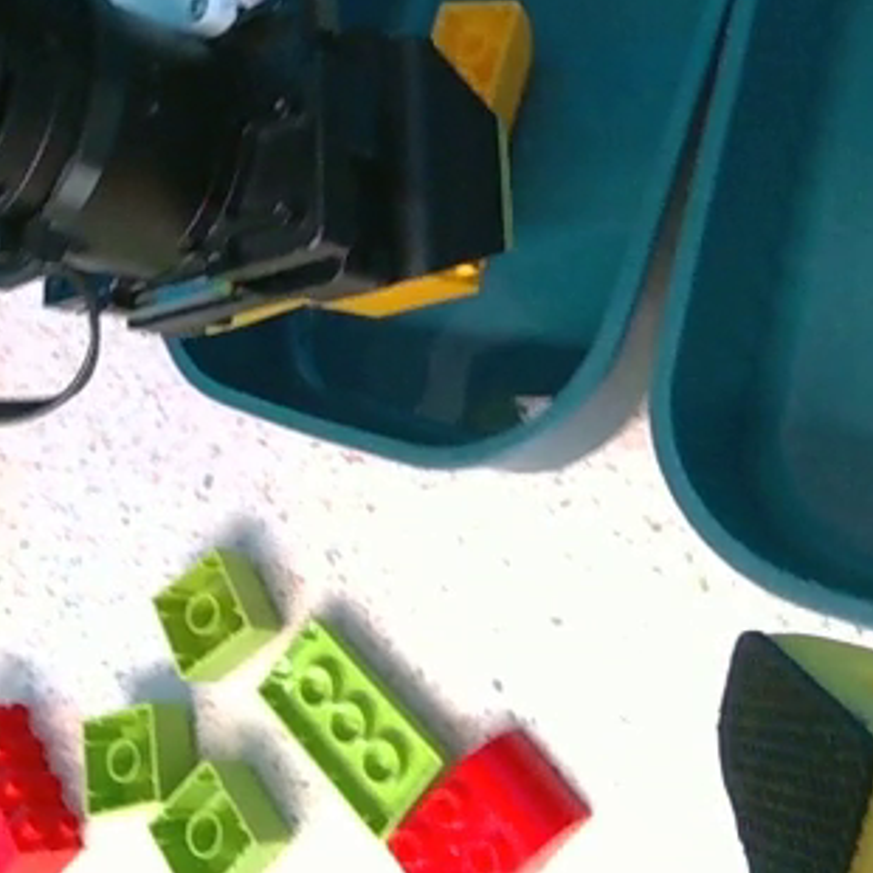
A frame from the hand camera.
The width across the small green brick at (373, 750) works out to 3.1 cm.
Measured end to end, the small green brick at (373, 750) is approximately 6.2 cm.
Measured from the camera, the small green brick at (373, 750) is 33.4 cm away.
